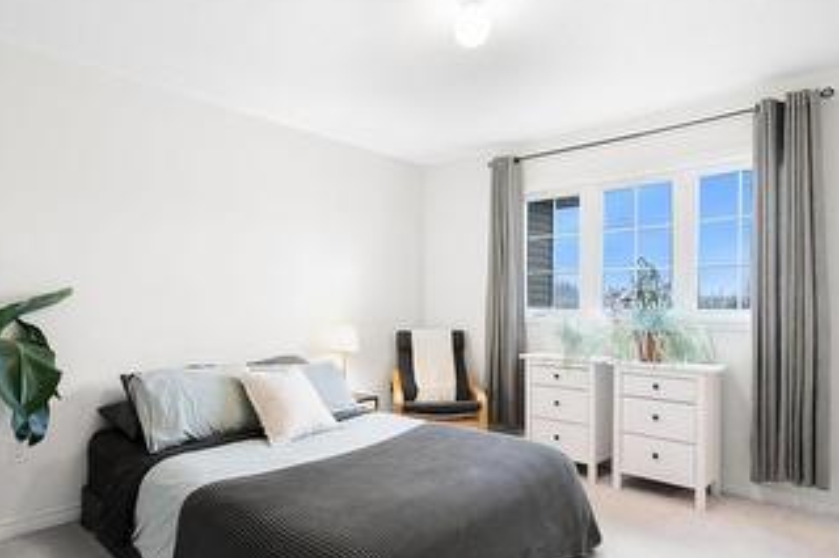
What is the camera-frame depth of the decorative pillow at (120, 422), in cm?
286.7
